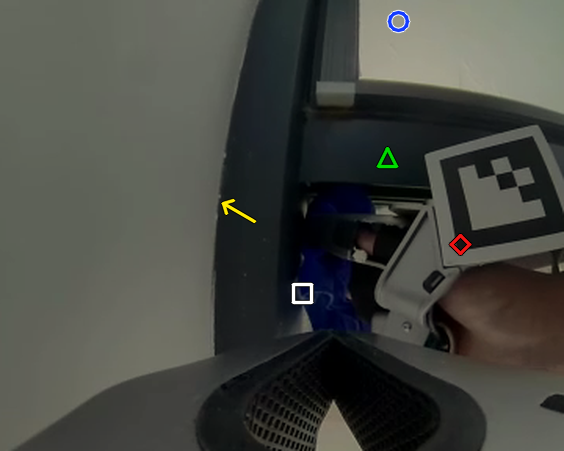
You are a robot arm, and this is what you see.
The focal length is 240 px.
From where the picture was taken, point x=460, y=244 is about 9 cm away.
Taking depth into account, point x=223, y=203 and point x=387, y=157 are 13 cm apart.
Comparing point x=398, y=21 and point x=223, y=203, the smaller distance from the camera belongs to point x=223, y=203.
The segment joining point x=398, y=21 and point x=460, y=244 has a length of 35 cm.
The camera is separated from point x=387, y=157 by 18 cm.
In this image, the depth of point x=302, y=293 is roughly 20 cm.
